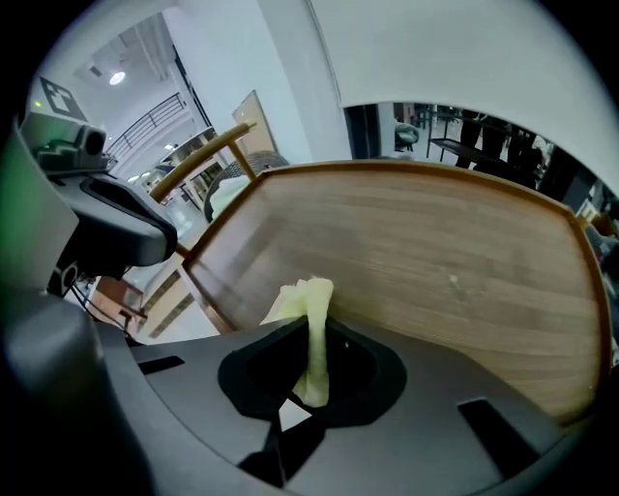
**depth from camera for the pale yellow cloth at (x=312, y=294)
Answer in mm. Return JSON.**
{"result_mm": 107}

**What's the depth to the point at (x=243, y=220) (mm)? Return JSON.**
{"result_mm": 244}

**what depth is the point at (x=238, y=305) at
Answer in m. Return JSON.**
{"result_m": 0.143}

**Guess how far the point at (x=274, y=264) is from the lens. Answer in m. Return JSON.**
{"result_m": 0.163}

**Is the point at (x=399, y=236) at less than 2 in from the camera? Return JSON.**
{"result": false}

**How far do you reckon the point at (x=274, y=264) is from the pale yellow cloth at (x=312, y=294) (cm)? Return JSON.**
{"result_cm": 7.4}

